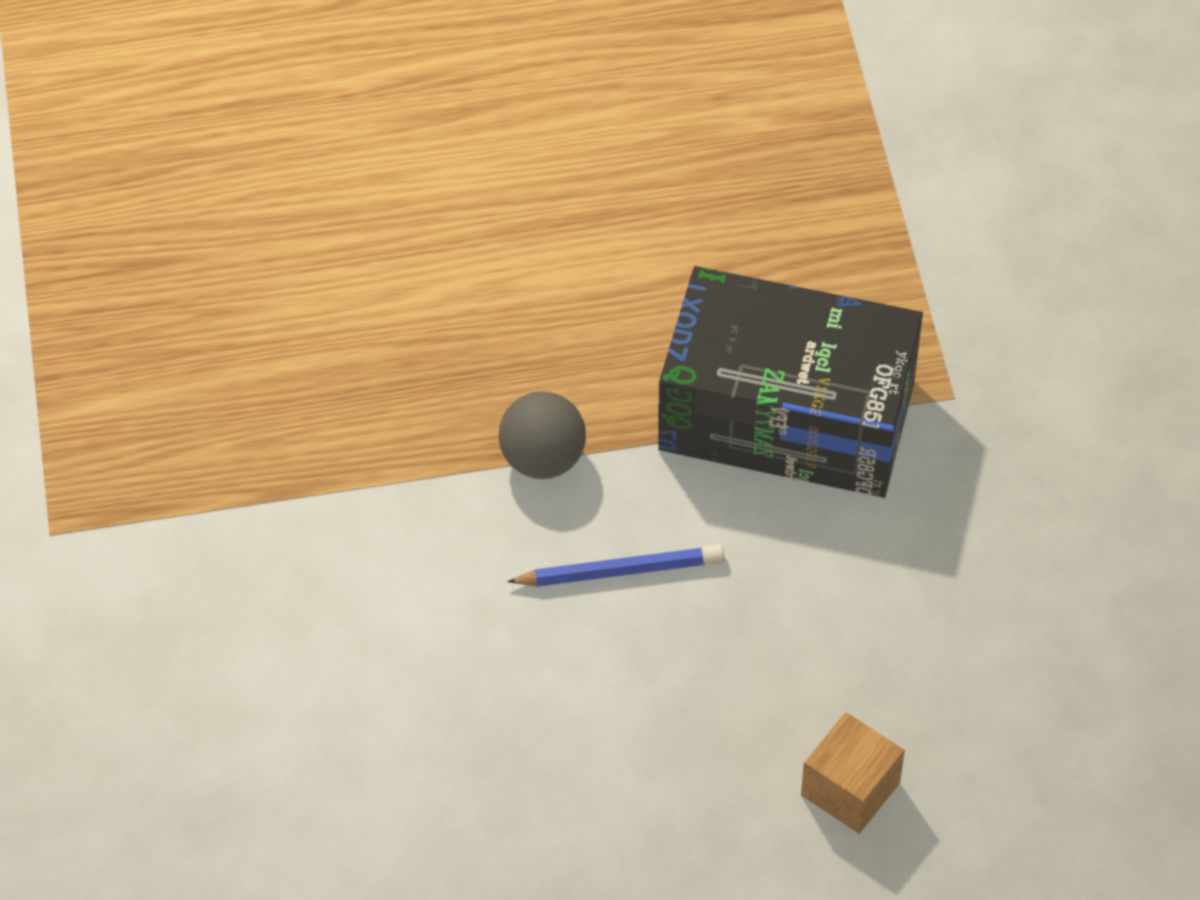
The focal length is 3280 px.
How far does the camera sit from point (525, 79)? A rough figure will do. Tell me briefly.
It's roughly 6 ft from the lens.
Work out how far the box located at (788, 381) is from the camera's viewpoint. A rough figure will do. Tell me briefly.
Close to 5 ft.
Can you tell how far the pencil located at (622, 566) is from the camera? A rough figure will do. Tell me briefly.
Its depth is about 5 ft.
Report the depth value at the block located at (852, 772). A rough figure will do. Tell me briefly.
Roughly 5 ft.
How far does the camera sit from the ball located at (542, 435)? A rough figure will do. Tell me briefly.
5 ft from the camera.
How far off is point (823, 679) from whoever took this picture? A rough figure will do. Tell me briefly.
It's 5 ft away.
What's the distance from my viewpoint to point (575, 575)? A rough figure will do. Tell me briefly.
Its depth is about 5 ft.
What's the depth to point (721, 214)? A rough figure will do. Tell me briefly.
Point (721, 214) sits about 6 ft away.
